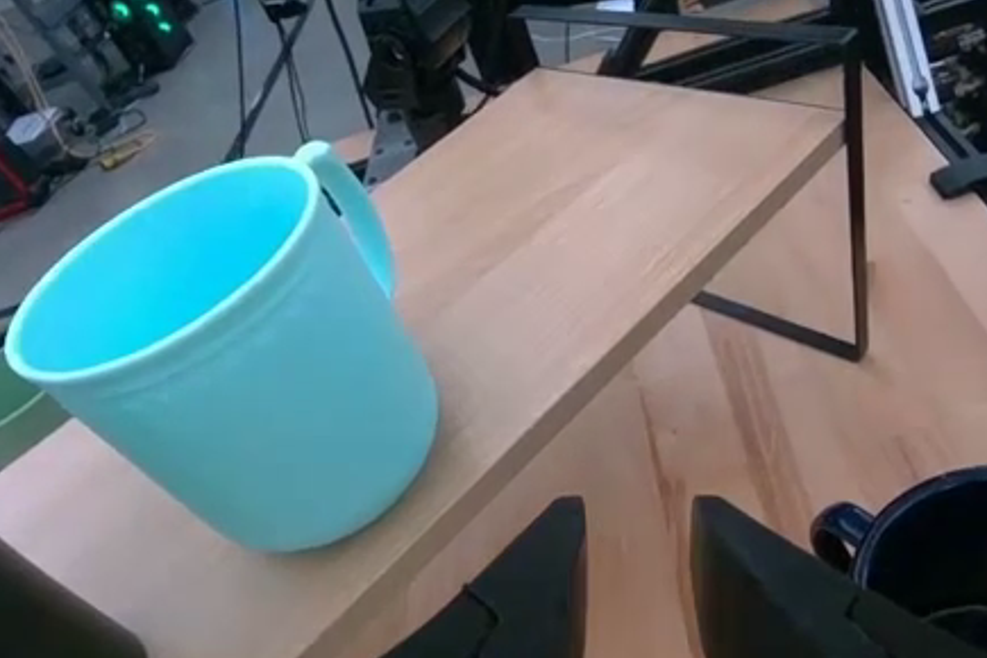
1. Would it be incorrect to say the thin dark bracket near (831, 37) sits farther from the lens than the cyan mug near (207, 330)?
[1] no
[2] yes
[1] no
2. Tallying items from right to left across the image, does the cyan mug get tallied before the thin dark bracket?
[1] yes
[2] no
[2] no
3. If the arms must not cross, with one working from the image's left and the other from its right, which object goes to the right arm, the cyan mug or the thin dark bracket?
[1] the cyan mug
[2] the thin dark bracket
[2] the thin dark bracket
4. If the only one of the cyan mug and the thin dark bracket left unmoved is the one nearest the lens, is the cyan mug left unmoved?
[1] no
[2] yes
[2] yes
